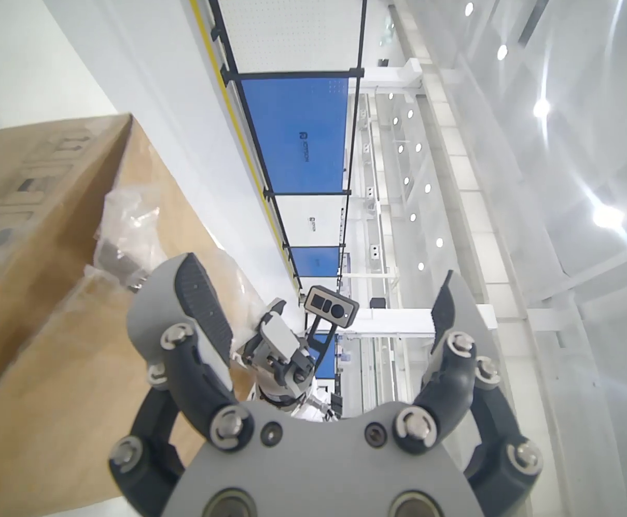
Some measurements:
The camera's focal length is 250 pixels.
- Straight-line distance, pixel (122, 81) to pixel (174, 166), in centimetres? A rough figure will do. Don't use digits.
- Forty-seven centimetres
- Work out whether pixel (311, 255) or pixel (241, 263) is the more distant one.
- Pixel (311, 255)
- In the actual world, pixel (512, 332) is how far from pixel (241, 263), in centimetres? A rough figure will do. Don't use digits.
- Four hundred seventy-eight centimetres
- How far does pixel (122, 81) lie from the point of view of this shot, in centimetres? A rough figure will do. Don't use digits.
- One hundred five centimetres
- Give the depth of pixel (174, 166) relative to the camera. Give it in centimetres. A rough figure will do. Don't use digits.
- One hundred forty-six centimetres
